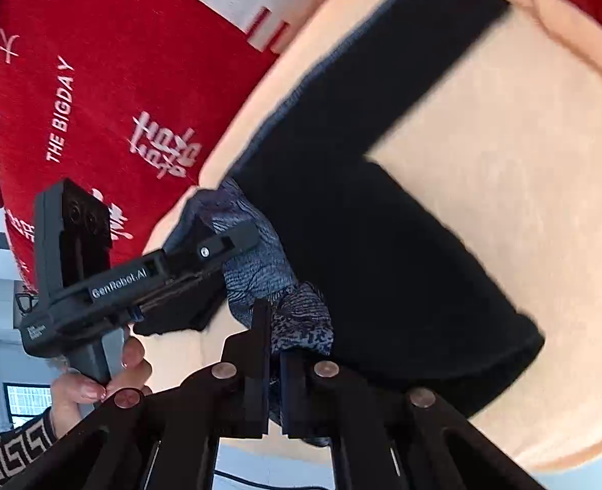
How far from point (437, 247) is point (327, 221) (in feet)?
0.301

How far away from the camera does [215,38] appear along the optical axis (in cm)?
31.9

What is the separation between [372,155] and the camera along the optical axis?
22.0 cm

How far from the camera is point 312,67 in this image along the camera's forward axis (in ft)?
0.918

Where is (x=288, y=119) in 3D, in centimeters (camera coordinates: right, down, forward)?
(-1.1, -12.6, 29.7)

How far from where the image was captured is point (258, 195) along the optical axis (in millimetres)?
313

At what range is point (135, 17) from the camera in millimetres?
277

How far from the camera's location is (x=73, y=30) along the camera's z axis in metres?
0.282

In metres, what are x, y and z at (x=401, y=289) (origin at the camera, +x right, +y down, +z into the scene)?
(0.063, 0.028, 0.187)

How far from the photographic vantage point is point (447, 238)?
0.565 ft

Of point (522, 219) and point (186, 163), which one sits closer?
point (522, 219)

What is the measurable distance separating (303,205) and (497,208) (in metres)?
0.157

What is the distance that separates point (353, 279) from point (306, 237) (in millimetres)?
60

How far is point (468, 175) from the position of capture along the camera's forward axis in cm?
16.3

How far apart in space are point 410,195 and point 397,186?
0.041 feet

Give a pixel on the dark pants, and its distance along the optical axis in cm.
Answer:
(380, 239), 20.5 cm

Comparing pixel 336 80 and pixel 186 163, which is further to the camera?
pixel 186 163

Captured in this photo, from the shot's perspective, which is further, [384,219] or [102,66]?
[102,66]
